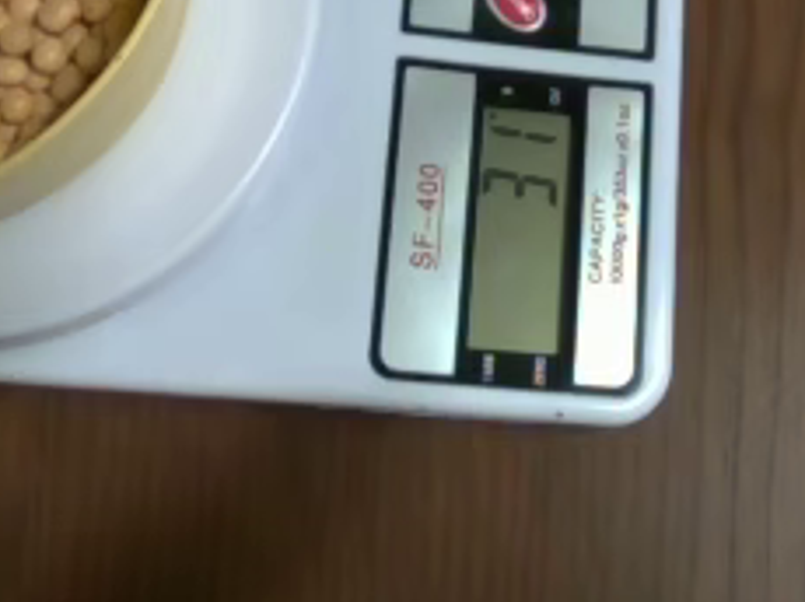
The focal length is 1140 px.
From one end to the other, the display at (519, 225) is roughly 0.052 m.
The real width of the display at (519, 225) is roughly 0.019 m.
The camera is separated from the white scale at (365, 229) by 0.236 m.
